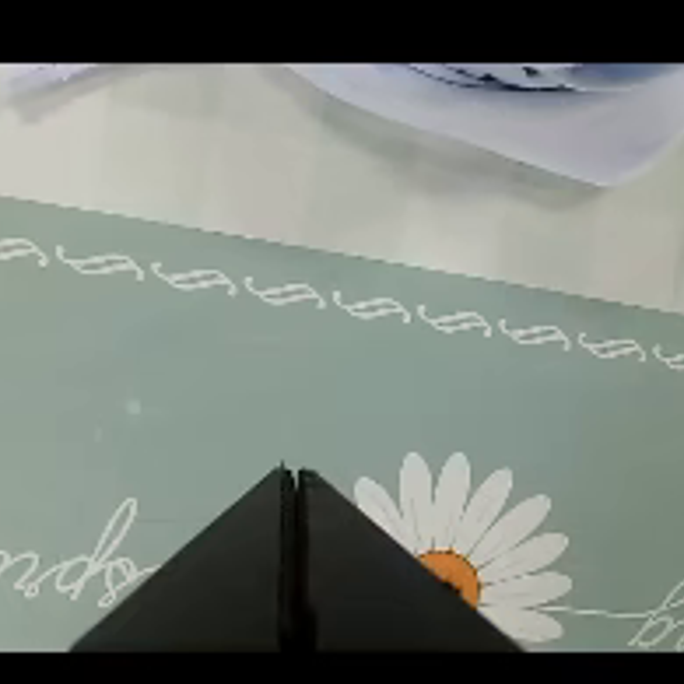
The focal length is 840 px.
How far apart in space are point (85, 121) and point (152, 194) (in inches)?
1.34

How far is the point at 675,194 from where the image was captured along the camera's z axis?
1.145 feet

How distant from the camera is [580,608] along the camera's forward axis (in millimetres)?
362

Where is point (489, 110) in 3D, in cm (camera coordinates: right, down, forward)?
(5.6, -8.9, 32.9)

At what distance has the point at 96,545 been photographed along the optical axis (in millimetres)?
316

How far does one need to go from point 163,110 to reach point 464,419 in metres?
0.166

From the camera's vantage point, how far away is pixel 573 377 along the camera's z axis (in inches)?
13.81

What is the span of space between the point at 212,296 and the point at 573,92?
0.161 meters

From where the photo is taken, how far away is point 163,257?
310 mm

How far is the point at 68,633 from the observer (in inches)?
12.48

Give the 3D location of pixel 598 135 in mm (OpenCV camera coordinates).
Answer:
(101, -82, 339)

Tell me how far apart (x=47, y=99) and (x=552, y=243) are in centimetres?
19.8

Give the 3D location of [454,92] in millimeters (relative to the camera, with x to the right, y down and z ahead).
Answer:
(42, -95, 325)

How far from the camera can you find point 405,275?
33.1cm

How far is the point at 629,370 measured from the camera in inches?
14.00

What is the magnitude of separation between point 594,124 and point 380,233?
0.314 ft

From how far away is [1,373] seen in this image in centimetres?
30.2

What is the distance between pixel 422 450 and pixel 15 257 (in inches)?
6.77
